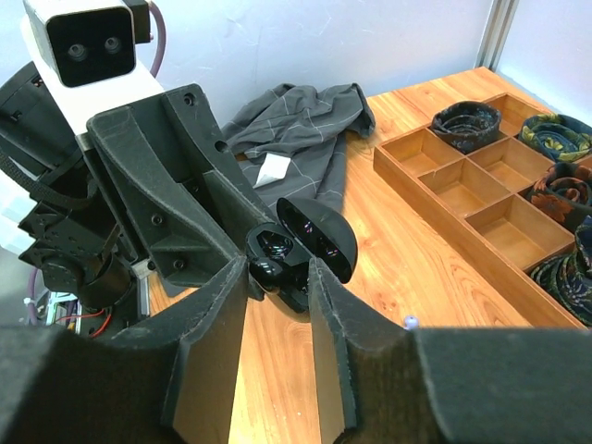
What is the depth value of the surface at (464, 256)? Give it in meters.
roughly 0.444 meters
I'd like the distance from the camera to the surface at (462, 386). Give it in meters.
roughly 0.031 meters
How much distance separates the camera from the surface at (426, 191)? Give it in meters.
roughly 0.463 meters
